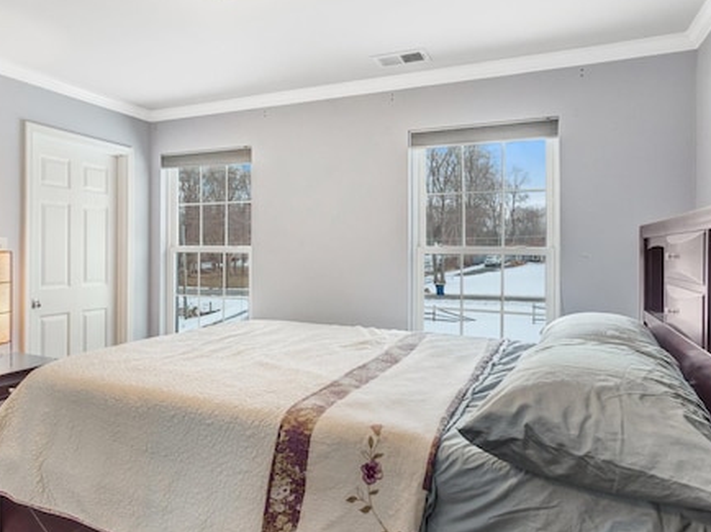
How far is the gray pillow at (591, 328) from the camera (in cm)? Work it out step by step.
Endpoints: (541, 332), (653, 336)
Real span: about 36.8 cm
Apparent span = sqrt((653 - 541)^2 + (336 - 332)^2) = 112 px
Focal length: about 530 px
Depth = focal length * real span / apparent span = 530 * 36.8 / 112 = 174.1 cm
